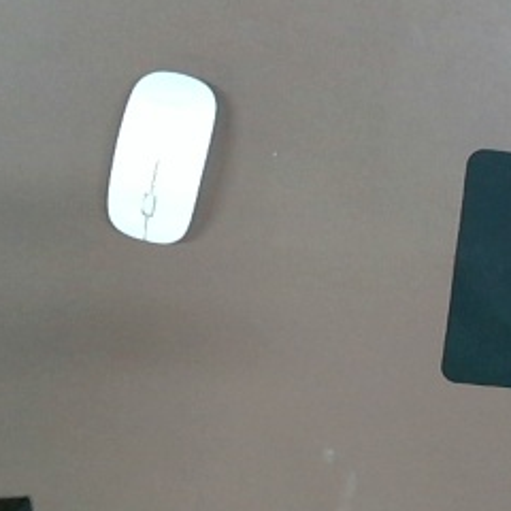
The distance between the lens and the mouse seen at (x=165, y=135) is 53.2 centimeters.
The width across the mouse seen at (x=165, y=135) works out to 6.1 centimeters.
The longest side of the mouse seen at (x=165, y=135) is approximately 11.2 centimeters.
